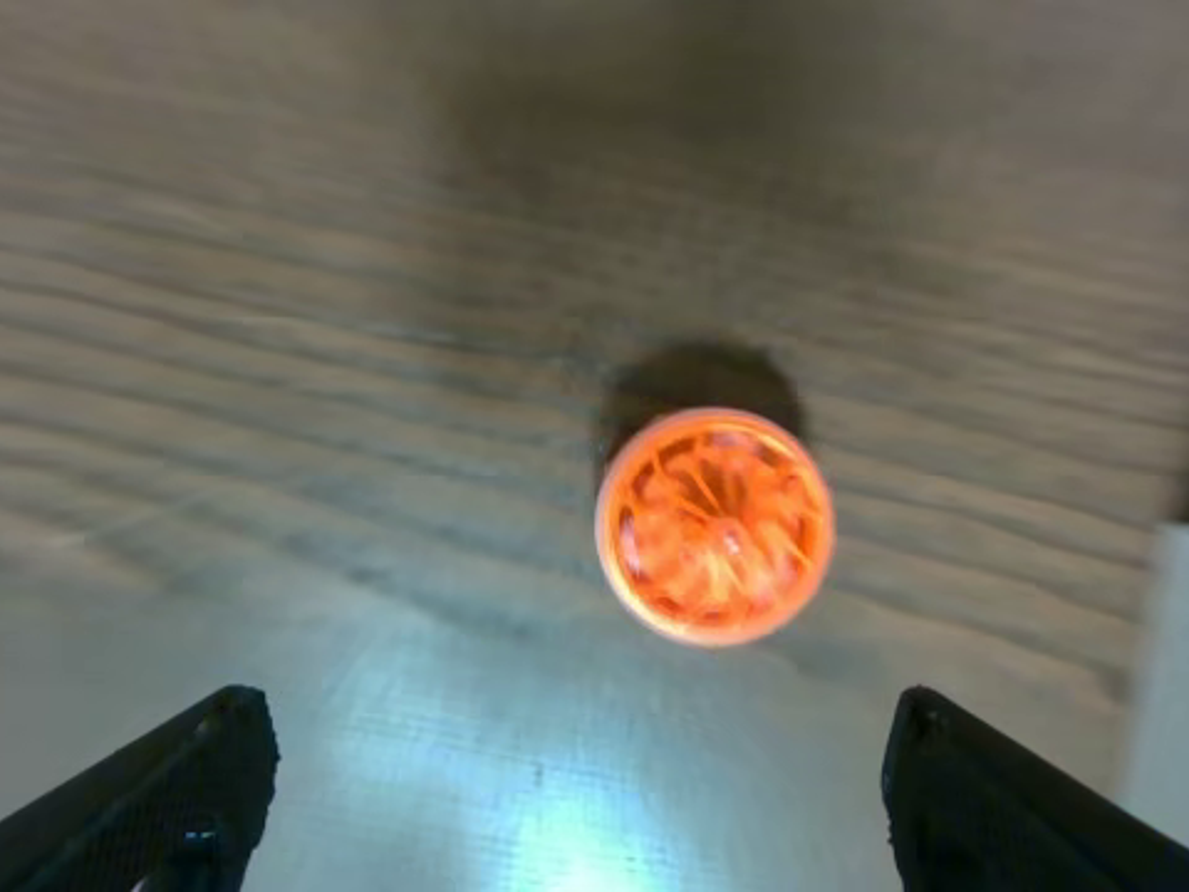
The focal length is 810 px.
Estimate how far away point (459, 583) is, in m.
0.199
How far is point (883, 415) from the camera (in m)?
0.196
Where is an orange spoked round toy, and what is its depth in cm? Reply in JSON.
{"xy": [717, 516], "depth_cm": 17.2}
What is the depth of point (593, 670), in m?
0.201
